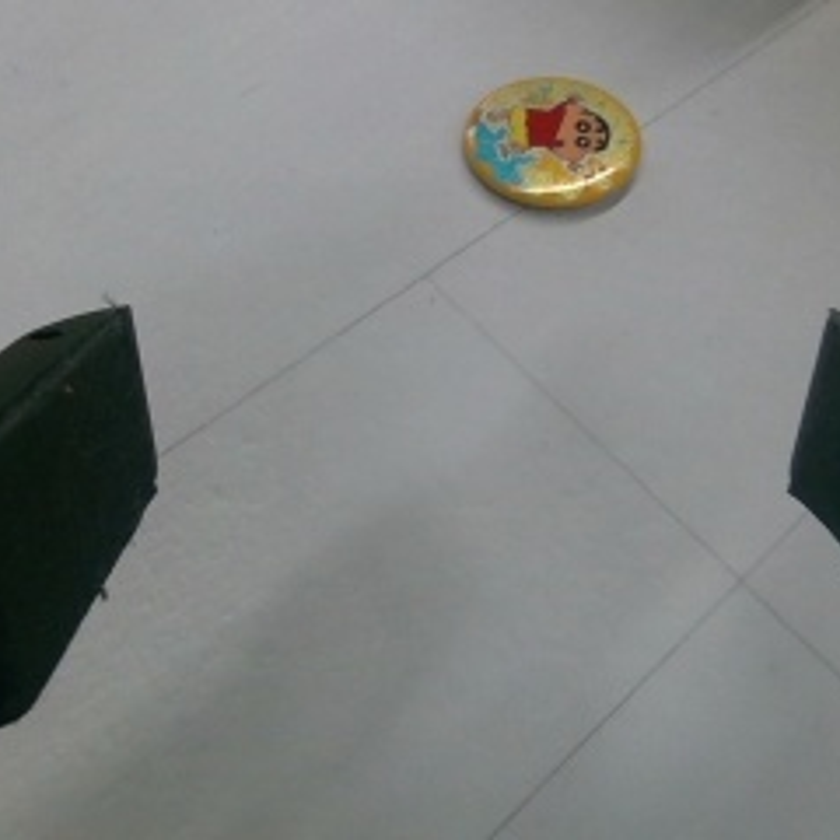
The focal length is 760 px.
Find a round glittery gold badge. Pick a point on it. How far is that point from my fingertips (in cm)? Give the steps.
Where the fingertips would meet: pixel (457, 387), depth ~ 10.8 cm
Round glittery gold badge: pixel (551, 131), depth ~ 18.7 cm
Forward = object depth - fingertip depth = 18.7 - 10.8 = 7.9 cm
Right of the fingertips ~ 2.7 cm
Down from the fingertips ~ -6.7 cm
Distance = sqrt(forward**2 + right**2 + down**2) = sqrt(7.9**2 + 2.7**2 + (-6.7)**2) = 10.7 cm
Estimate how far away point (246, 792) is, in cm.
12.7
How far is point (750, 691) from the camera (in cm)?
13.6
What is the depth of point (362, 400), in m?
0.160
